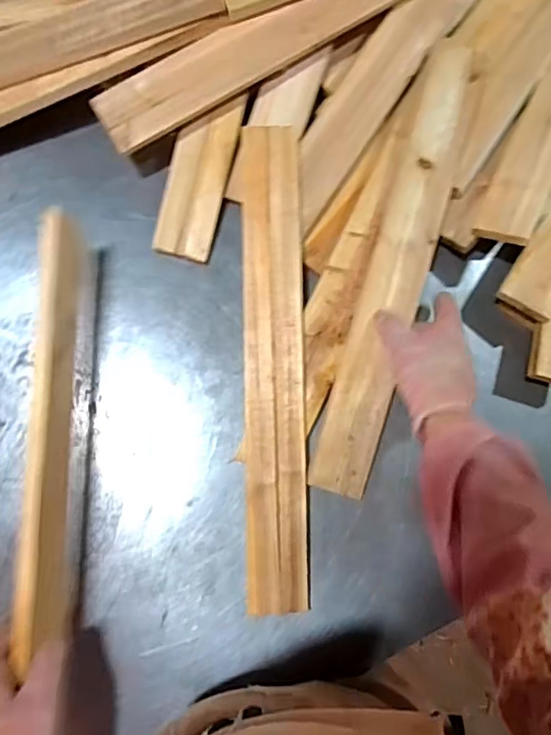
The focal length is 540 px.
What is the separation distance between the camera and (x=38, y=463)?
45.5 centimetres

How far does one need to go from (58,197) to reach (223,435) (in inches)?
12.43

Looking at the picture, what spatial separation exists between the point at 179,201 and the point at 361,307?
224mm

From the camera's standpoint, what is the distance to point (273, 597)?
526mm

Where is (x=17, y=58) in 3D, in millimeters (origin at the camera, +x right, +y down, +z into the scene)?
(-247, -296, 515)

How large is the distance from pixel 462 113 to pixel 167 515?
1.725ft

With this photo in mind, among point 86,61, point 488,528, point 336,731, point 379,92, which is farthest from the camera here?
point 379,92

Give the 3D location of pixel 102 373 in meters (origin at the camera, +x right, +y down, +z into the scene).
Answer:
(-0.182, 0.006, 0.567)

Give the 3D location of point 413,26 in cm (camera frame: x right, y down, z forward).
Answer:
(14.7, -36.2, 57.0)

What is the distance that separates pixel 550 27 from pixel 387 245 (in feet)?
1.067

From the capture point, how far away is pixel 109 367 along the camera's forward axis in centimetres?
56.8

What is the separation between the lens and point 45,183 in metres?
0.584

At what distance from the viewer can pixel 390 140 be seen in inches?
22.72

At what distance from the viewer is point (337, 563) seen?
554 mm

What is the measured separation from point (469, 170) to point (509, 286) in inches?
5.46

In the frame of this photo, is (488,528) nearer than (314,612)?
Yes

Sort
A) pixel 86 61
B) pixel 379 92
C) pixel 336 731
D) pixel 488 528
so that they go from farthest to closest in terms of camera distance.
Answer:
pixel 379 92, pixel 86 61, pixel 488 528, pixel 336 731

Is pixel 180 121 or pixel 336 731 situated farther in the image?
pixel 180 121

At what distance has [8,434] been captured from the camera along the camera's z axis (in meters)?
0.553

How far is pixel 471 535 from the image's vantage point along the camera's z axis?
15.77 inches

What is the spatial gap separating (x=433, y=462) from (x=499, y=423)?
0.569 feet

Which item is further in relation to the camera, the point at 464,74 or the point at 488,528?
the point at 464,74

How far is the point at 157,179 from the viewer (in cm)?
60.3
